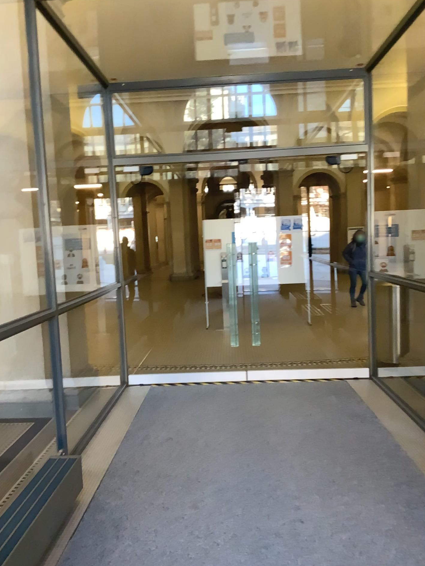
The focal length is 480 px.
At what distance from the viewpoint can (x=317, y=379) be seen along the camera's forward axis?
4928mm

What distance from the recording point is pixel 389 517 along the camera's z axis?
2.63 m

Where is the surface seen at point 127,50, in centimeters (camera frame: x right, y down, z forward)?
(-71, -195, 399)

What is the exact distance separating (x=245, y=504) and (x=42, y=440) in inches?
70.0

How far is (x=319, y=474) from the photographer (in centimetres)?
314

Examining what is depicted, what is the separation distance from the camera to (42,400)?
464cm

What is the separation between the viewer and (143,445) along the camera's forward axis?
3.72 m

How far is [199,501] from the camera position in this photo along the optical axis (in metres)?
2.89

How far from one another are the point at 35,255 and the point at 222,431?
2.39 m

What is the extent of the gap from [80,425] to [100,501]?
118 cm

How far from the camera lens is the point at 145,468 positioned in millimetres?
3356

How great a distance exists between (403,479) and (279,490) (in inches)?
30.9

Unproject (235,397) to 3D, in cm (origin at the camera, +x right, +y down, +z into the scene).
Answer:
(23, 112, 469)

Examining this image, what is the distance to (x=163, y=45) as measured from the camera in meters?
4.00

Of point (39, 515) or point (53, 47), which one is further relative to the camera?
point (53, 47)

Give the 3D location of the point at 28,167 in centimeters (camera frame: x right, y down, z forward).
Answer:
(-170, -107, 442)

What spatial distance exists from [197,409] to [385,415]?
64.5 inches

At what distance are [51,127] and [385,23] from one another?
3002mm

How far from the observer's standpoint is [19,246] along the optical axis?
14.8 ft
